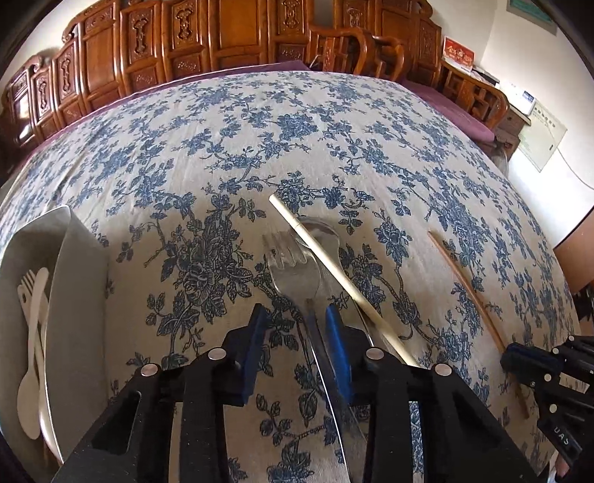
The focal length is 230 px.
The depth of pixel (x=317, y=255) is 13.8 centimetres.
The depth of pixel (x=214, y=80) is 36.8 centimetres.
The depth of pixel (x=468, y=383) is 10.3 centimetres.
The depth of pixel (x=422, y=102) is 40.0 centimetres.
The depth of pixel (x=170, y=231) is 15.5 centimetres.
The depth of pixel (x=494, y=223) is 19.3 centimetres.
